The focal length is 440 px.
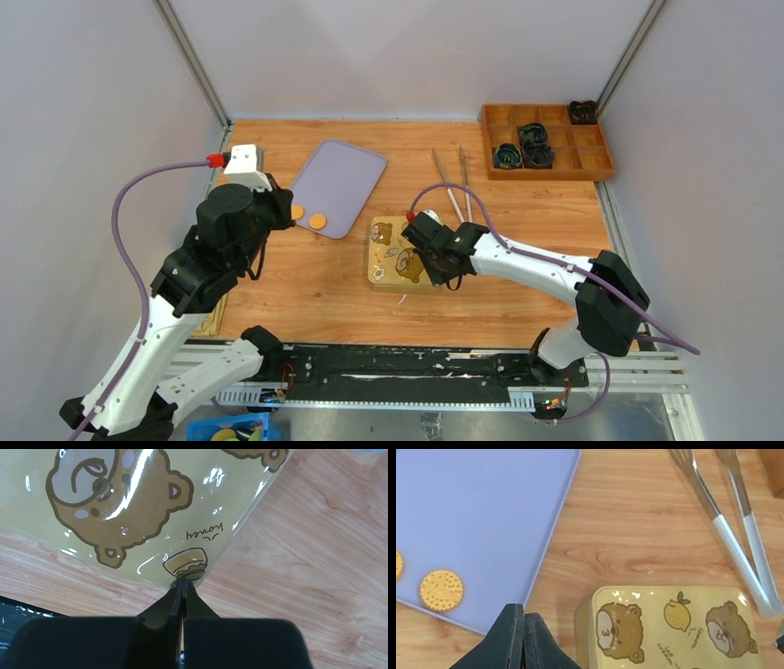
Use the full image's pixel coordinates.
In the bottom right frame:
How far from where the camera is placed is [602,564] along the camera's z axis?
55.2 centimetres

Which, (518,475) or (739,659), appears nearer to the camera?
(739,659)

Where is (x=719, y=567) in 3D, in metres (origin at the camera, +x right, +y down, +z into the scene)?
(0.167, 0.011, 0.609)

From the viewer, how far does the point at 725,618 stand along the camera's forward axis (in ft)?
1.654

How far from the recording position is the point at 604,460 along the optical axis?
2.034ft

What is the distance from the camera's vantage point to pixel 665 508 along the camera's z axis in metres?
0.620

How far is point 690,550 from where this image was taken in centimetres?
60.5

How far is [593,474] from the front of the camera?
0.605 meters

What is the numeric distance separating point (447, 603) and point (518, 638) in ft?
1.218

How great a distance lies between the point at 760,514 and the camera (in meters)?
0.671

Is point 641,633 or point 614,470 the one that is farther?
point 614,470

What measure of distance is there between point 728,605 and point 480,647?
0.447m

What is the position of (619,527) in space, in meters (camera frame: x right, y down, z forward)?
(0.036, -0.041, 0.584)

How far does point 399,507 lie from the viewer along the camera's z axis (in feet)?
1.611

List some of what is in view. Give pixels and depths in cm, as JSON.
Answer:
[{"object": "tray", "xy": [477, 477], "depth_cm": 54.0}]

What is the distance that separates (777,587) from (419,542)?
0.465 meters

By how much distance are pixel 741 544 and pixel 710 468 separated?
0.123 metres

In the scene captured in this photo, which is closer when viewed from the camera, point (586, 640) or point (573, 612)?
point (586, 640)
